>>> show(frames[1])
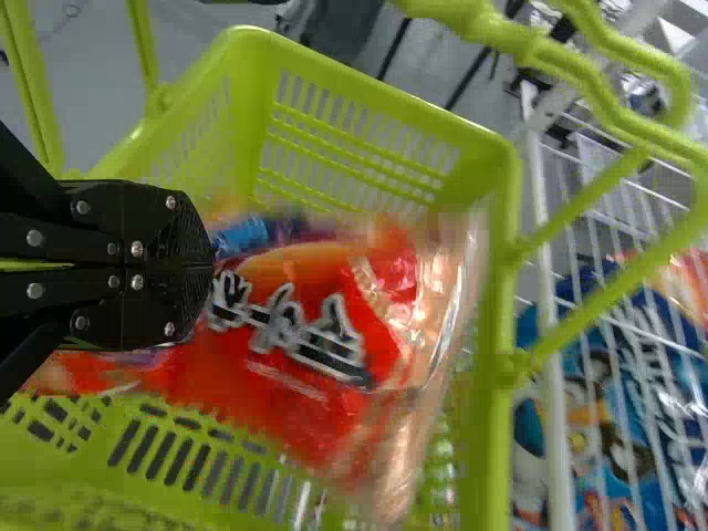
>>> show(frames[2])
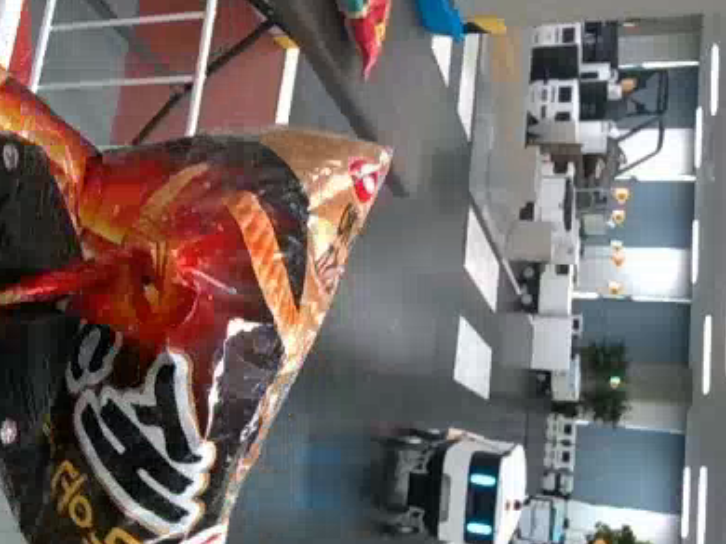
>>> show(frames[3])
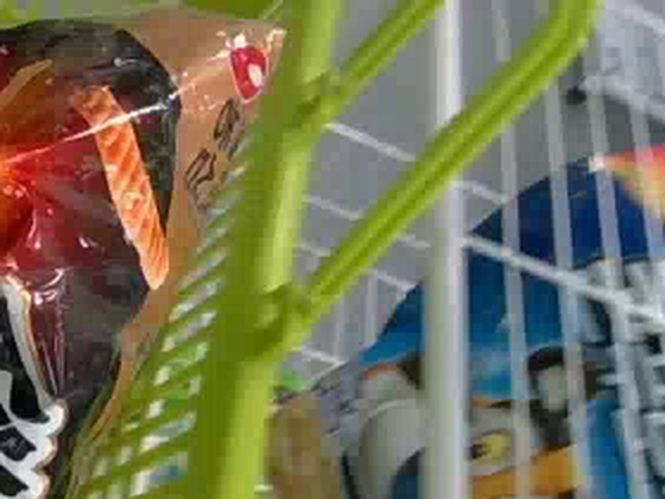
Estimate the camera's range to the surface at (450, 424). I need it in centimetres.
28.5 centimetres.
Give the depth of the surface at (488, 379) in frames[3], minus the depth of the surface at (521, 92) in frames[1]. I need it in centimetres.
-186.0 centimetres.
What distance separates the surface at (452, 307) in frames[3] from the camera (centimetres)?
30.5 centimetres.
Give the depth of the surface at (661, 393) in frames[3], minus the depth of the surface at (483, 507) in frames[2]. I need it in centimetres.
-341.2 centimetres.
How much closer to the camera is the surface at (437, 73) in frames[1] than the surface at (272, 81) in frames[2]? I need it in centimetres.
52.3 centimetres.
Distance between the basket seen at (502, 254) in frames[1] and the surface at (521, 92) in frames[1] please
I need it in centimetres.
238.2 centimetres.
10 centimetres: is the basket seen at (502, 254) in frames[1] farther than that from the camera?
Yes.
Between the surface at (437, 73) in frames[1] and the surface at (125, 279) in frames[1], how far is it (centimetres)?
223.6 centimetres.
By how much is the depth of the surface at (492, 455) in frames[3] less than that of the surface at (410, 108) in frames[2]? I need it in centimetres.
109.4 centimetres.
